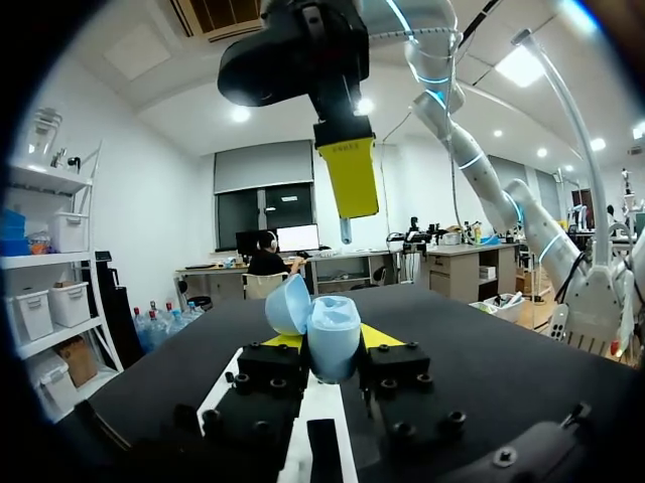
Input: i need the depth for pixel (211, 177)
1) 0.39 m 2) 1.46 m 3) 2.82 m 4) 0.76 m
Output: 3
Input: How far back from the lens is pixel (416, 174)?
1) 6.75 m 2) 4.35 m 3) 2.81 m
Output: 3
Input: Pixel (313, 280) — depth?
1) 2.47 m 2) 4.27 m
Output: 1
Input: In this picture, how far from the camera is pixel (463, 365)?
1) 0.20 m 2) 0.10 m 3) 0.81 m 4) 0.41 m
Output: 1
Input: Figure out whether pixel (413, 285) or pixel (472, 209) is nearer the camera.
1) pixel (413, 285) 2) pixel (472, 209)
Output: 1
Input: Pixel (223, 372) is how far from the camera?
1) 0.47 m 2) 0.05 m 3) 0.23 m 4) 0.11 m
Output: 3
